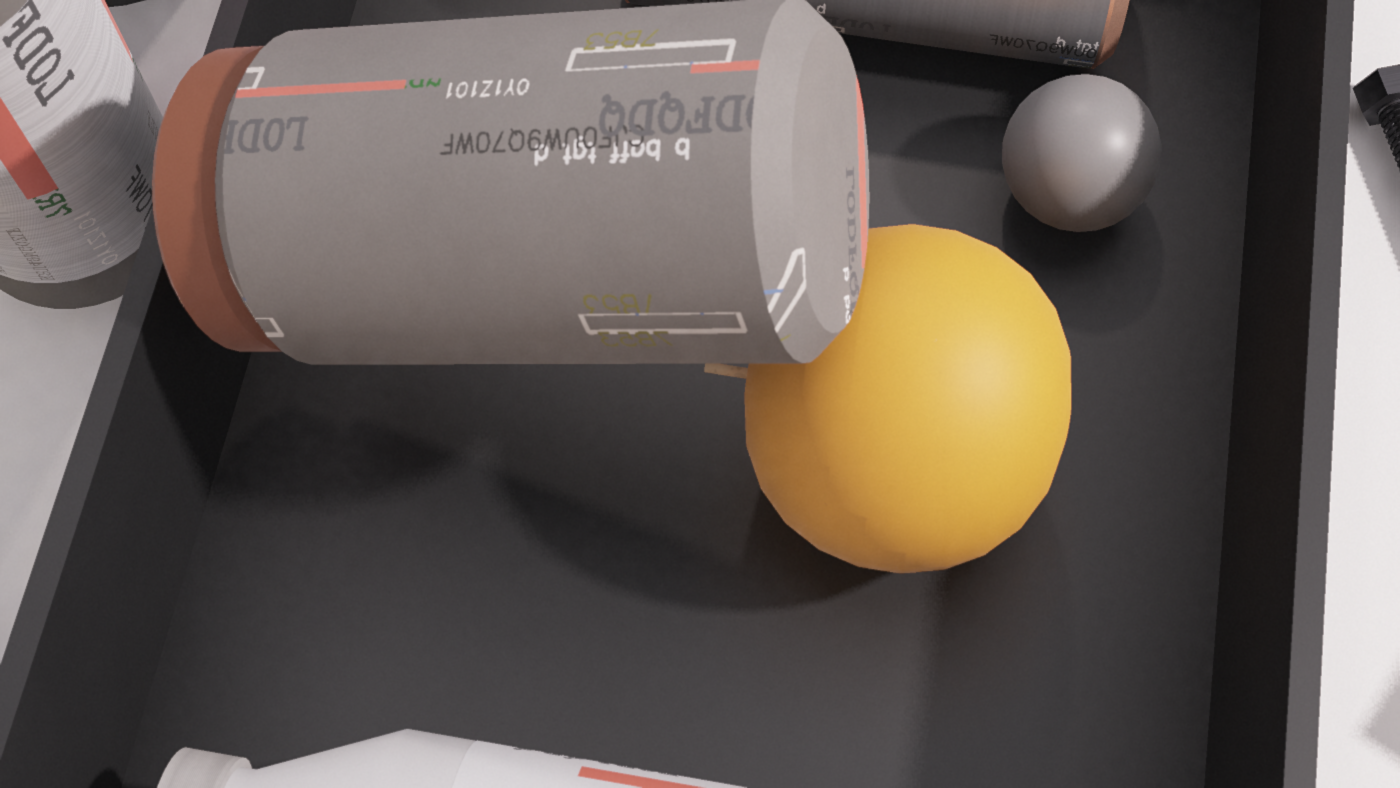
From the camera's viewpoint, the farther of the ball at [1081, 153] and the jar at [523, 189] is the ball.
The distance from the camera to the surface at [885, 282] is 41 cm.
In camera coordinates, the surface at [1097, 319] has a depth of 49 cm.
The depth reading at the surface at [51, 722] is 40 cm.
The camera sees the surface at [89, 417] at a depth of 40 cm.
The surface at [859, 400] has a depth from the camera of 40 cm.
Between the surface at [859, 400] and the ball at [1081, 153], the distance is 11 cm.
